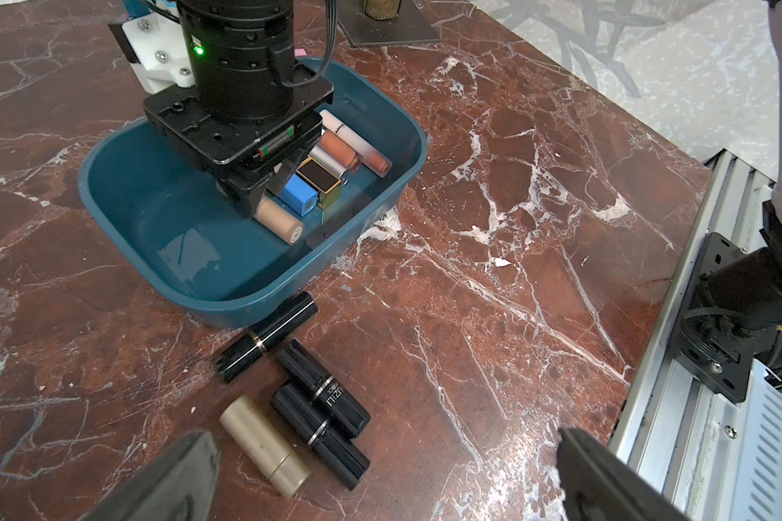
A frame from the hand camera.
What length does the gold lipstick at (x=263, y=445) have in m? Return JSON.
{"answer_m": 0.064}
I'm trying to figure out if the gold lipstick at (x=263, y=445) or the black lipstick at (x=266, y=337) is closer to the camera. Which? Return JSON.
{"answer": "gold lipstick"}
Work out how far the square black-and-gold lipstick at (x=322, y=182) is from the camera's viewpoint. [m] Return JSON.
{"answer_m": 0.324}
